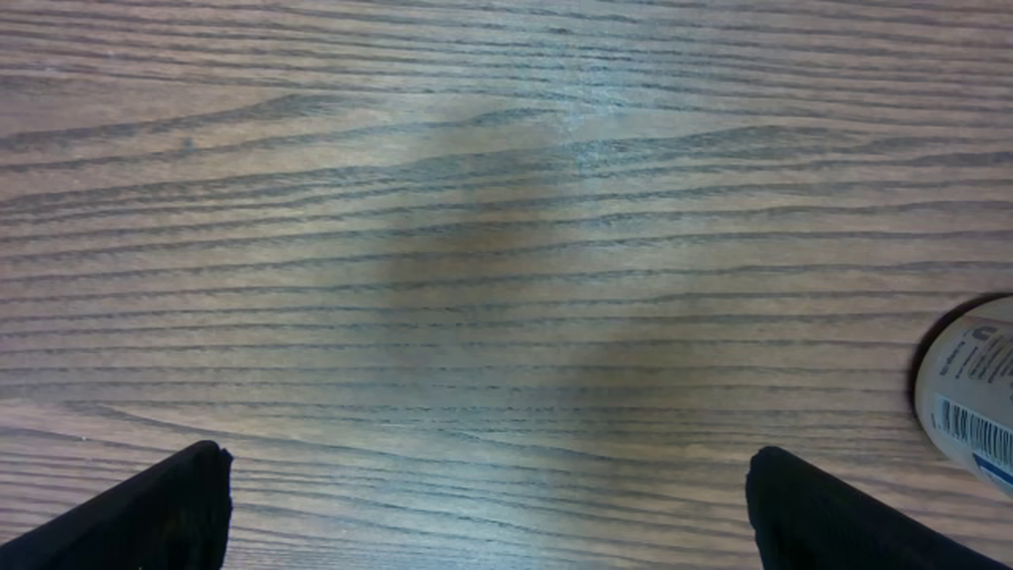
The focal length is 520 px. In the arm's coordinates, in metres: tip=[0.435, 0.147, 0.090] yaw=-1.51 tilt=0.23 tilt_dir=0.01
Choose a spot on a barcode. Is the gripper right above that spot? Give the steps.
Barcode: pixel (961, 425)
Where the gripper would land: (500, 327)
Offset right in the image: about 0.148 m
Offset up in the image: about -0.024 m
Image right, in the arm's axes = (cos(yaw), sin(yaw)) = (cos(-1.51), sin(-1.51)) = (0.061, -0.998)
Image up, in the arm's axes = (-sin(yaw), cos(yaw)) = (0.998, 0.061)
Move = offset right * image right + offset up * image up = 0.148 * (0.061, -0.998) + (-0.024) * (0.998, 0.061) = (-0.015, -0.149) m
New position = tip + move = (0.435, 0.147) + (-0.015, -0.149) = (0.420, -0.002) m
Distance to move = sqrt((-0.015)^2 + (-0.149)^2) = 0.150 m
Lined up (within 0.02 m)? 0.150 >= 0.02, so no
